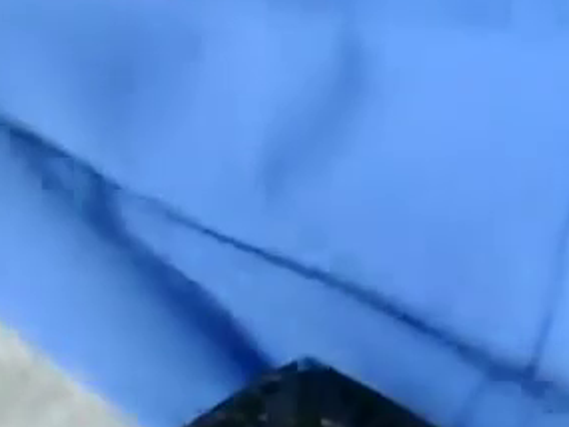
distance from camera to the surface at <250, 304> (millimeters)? Looks like 146 mm.
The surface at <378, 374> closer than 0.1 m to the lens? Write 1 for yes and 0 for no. 0
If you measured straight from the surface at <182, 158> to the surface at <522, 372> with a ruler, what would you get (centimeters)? Straight line: 6.3 cm.
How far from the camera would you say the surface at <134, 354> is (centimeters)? Estimated at 14.6 cm.
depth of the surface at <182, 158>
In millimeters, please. About 141 mm from the camera.
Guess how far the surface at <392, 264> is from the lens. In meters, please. Approximately 0.141 m.
